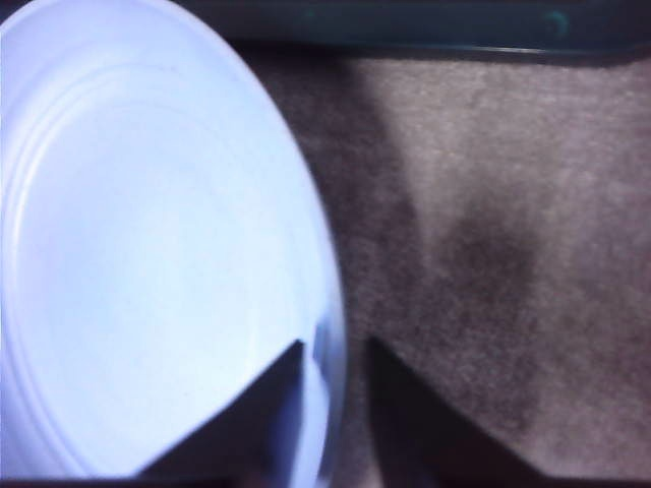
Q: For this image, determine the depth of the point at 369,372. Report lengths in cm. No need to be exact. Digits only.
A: 11
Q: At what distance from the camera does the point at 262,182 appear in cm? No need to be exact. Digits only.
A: 14
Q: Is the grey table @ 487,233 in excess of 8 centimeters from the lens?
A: Yep.
